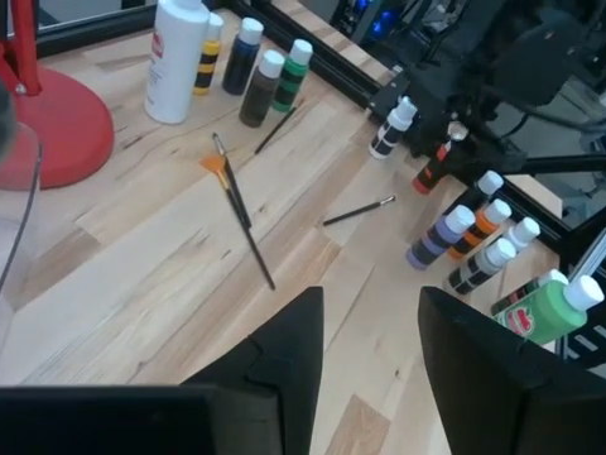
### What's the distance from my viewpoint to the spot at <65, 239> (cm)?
37.6 cm

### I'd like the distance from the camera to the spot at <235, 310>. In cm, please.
39.4 cm

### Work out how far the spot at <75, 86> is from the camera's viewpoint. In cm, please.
44.9 cm

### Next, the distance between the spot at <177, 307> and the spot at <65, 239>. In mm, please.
113 mm

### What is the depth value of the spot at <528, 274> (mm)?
604 mm

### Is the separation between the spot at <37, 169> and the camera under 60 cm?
yes

